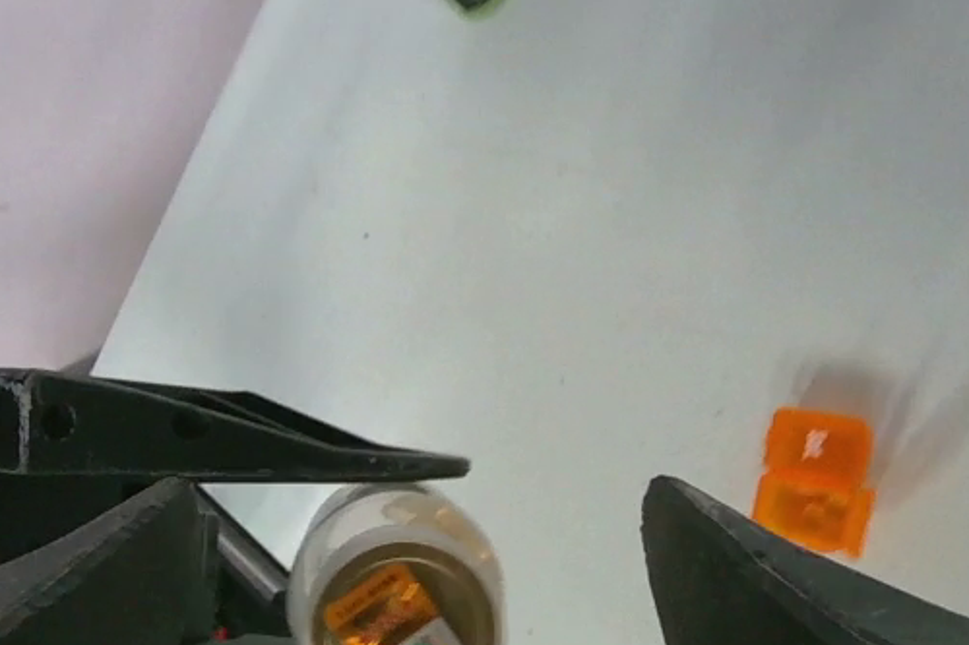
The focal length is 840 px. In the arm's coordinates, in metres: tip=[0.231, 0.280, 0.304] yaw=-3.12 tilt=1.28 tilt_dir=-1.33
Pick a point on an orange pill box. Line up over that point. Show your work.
Orange pill box: at (812, 502)
Spot straight below the gripper: (811, 602)
Offset right in the image ~ 0.011 m
Offset up in the image ~ 0.040 m
Image right, in the arm's axes = (cos(yaw), sin(yaw)) = (cos(-3.12), sin(-3.12)) = (-1.000, -0.022)
Image up, in the arm's axes = (-sin(yaw), cos(yaw)) = (0.022, -1.000)
Move = offset right * image right + offset up * image up = 0.011 * (-1.000, -0.022) + 0.040 * (0.022, -1.000) = (-0.010, -0.040) m
Goal = tip + move = (0.231, 0.280) + (-0.010, -0.040) = (0.221, 0.240) m
Distance to move = sqrt((-0.010)**2 + (-0.040)**2) = 0.041 m
Already lined up (within 0.02 m)? 0.041 >= 0.02, so no
